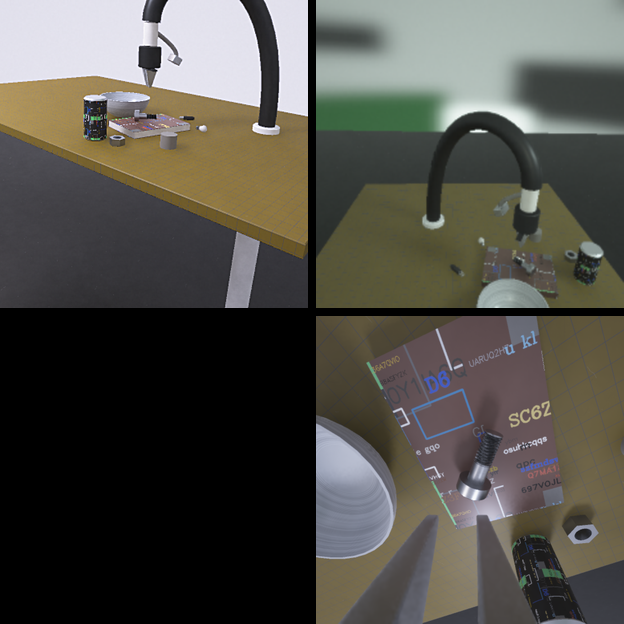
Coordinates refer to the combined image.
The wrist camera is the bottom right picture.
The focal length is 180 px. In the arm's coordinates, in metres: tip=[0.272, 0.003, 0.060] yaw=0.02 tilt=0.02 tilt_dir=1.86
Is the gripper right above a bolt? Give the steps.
Bolt: at (480, 468)
Where the gripper would land: (465, 449)
Gap right in the picture ~ 0.016 m
Gap up in the picture ~ -0.011 m
Picture right, in the arm's axes = (cos(yaw), sin(yaw)) = (cos(0.02), sin(0.02)) = (1.000, 0.020)
Picture up, in the arm's axes = (-sin(yaw), cos(yaw)) = (-0.020, 1.000)
Move = gap right * picture right + gap up * picture up = 0.016 * (1.000, 0.020) + (-0.011) * (-0.020, 1.000) = (0.016, -0.011) m
Goal = tip + move = (0.272, 0.003) + (0.016, -0.011) = (0.288, -0.008) m
Length of the move = sqrt(0.016**2 + (-0.011)**2) = 0.019 m
Lined up (within 0.02 m)? 0.019 < 0.02, so yes
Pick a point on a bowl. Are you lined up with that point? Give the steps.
Bowl: at (350, 494)
Where the gripper would land: (465, 449)
Gap right in the picture ~ -0.172 m
Gap up in the picture ~ -0.075 m
Picture right, in the arm's axes = (cos(yaw), sin(yaw)) = (cos(0.02), sin(0.02)) = (1.000, 0.020)
Picture up, in the arm's axes = (-sin(yaw), cos(yaw)) = (-0.020, 1.000)
Move = gap right * picture right + gap up * picture up = -0.172 * (1.000, 0.020) + (-0.075) * (-0.020, 1.000) = (-0.170, -0.078) m
Goal = tip + move = (0.272, 0.003) + (-0.170, -0.078) = (0.102, -0.075) m
Length of the move = sqrt((-0.170)**2 + (-0.078)**2) = 0.187 m
Lined up (within 0.02 m)? 0.187 >= 0.02, so no
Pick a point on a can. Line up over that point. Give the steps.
Can: at (544, 582)
Where the gripper would land: (465, 449)
Gap right in the picture ~ 0.097 m
Gap up in the picture ~ -0.158 m
Picture right, in the arm's axes = (cos(yaw), sin(yaw)) = (cos(0.02), sin(0.02)) = (1.000, 0.020)
Picture up, in the arm's axes = (-sin(yaw), cos(yaw)) = (-0.020, 1.000)
Move = gap right * picture right + gap up * picture up = 0.097 * (1.000, 0.020) + (-0.158) * (-0.020, 1.000) = (0.100, -0.156) m
Goal = tip + move = (0.272, 0.003) + (0.100, -0.156) = (0.372, -0.153) m
Length of the move = sqrt(0.100**2 + (-0.156)**2) = 0.185 m
Lined up to begin with (within 0.02 m)? 0.185 >= 0.02, so no
